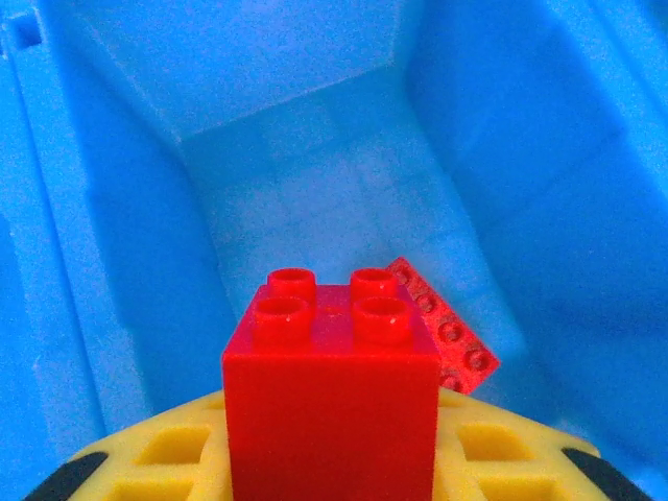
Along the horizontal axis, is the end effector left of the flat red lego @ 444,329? Yes
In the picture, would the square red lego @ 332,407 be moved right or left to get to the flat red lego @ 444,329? Right
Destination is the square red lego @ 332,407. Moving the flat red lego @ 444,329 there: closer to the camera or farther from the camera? Closer
